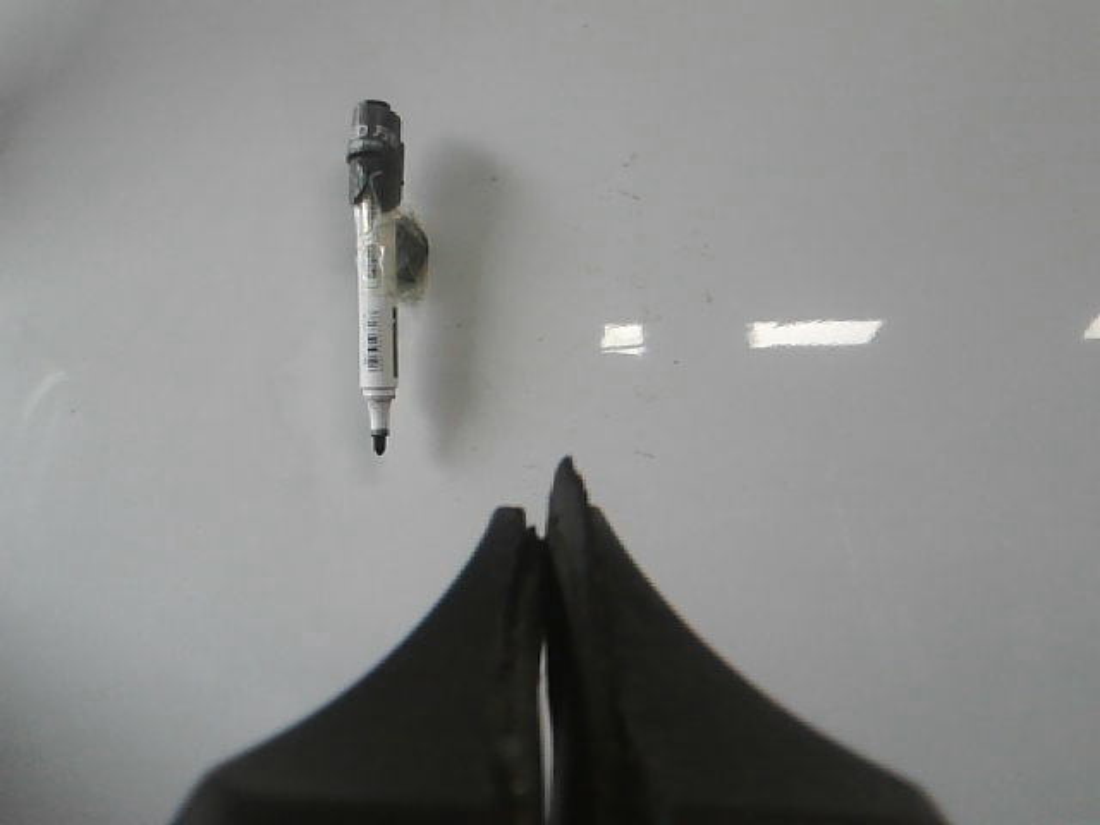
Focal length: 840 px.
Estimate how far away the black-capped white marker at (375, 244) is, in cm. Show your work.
True size: about 13.6 cm
Endpoints: (375, 100), (375, 451)
Apparent size = 451 - 100 = 351 px
Depth = focal length * true size / apparent size = 840 * 13.6 / 351 = 32.5 cm
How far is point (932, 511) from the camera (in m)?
0.349
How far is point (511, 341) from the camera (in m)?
0.354
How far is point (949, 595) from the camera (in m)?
0.348
